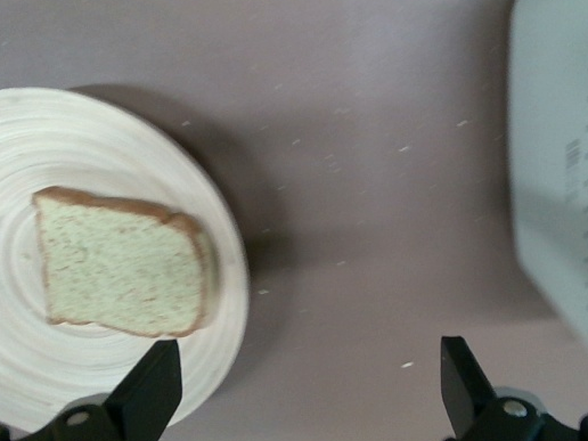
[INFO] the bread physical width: 14.4 centimetres
